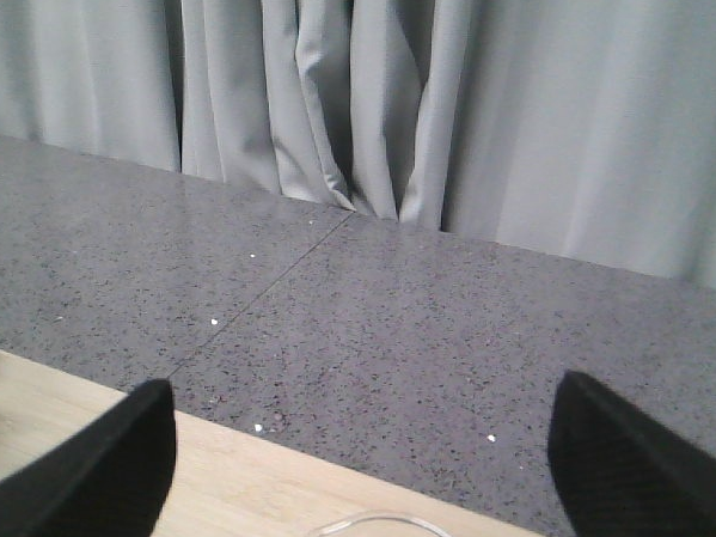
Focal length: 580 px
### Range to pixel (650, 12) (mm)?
413

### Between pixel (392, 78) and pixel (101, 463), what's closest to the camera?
pixel (101, 463)

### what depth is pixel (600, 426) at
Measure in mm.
97

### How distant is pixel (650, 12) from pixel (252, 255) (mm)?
344

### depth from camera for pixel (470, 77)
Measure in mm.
498

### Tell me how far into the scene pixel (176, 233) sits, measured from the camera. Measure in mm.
493

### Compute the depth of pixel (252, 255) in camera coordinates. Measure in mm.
468

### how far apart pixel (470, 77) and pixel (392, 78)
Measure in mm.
68

